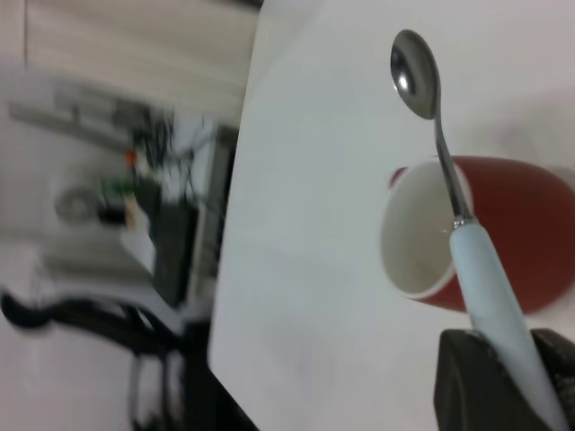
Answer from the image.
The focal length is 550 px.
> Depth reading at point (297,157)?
Roughly 67.4 centimetres from the viewpoint.
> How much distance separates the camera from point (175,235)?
142.2 centimetres.
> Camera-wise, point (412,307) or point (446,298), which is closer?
Point (446,298) is closer.
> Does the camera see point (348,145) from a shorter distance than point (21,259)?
Yes
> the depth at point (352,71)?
57.5 centimetres.
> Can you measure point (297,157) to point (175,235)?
Estimated: 81.3 centimetres.
